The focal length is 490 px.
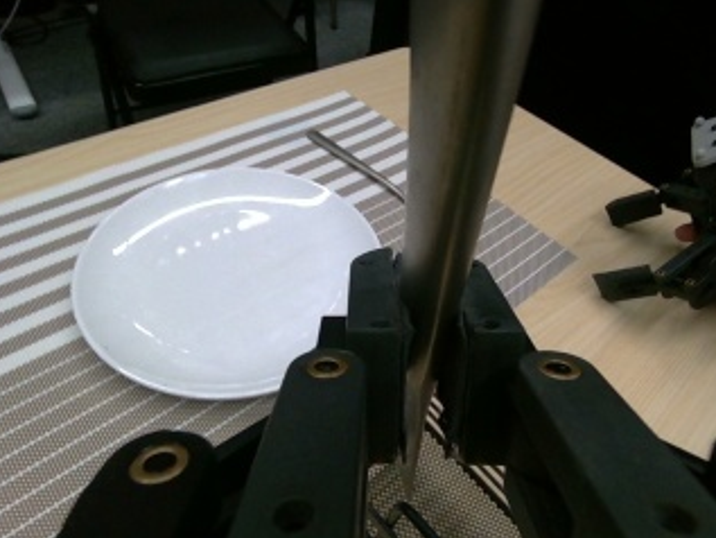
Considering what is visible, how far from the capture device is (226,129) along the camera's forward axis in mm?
464

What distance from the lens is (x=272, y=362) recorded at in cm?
29.7

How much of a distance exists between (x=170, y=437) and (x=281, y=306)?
0.268m

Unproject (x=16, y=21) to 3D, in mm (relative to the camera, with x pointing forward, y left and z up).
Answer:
(1867, 1274, 926)

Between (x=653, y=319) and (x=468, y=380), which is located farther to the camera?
(x=653, y=319)

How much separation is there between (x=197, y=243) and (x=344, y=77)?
293mm

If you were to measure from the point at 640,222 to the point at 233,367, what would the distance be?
0.370 meters

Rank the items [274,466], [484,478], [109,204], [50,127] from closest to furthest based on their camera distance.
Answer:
1. [274,466]
2. [484,478]
3. [109,204]
4. [50,127]

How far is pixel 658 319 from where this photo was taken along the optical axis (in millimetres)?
355

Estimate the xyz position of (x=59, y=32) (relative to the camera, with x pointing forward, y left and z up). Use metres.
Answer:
(1.875, 1.122, 0.891)

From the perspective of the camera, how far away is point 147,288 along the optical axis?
328 millimetres

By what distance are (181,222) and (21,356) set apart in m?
0.132

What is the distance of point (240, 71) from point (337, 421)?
1.080 m

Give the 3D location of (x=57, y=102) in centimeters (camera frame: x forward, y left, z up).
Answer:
(157.5, 94.9, 52.6)

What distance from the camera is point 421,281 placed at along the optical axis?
77mm

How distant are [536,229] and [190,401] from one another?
0.299m

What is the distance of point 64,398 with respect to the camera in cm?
27.8

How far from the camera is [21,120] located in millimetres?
1500

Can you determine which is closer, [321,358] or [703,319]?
[321,358]

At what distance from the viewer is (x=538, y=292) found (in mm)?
364

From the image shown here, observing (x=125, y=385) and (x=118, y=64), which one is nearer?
(x=125, y=385)

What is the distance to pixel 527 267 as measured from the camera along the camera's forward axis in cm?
37.9

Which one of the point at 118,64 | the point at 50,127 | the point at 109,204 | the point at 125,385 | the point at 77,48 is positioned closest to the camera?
the point at 125,385
